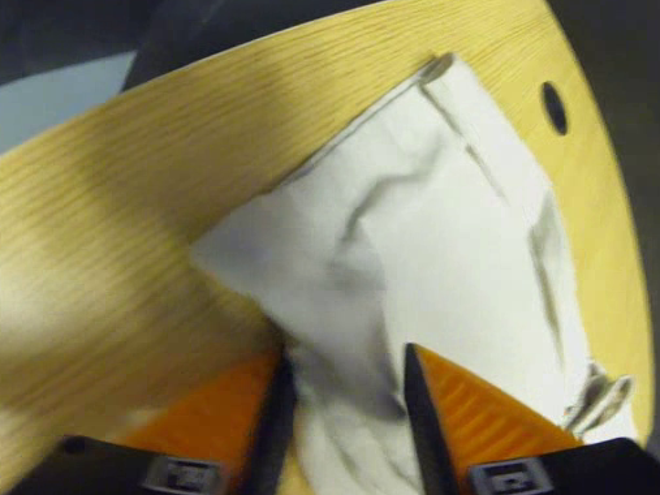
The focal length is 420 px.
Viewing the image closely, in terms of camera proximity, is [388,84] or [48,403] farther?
[388,84]

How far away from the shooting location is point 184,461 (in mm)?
75

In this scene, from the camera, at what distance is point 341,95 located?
177 mm

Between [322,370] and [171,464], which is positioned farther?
[322,370]

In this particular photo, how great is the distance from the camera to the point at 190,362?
0.14m

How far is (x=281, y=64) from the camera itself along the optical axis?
0.521ft

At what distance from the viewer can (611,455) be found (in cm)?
6.8

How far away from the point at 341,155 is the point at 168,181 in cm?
7.2

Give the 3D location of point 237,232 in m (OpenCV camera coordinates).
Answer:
(-0.032, -0.005, 0.142)

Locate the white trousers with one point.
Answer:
[421,255]

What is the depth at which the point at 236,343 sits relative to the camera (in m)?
0.15

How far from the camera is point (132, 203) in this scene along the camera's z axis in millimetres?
126

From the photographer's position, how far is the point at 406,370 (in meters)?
0.14

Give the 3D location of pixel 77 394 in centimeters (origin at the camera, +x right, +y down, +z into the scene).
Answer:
(-8.2, 5.8, 11.1)

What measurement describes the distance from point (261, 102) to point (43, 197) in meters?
0.09

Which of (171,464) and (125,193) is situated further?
(125,193)

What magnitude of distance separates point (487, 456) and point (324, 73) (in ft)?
0.57

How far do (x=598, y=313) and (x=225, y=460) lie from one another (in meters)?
0.39
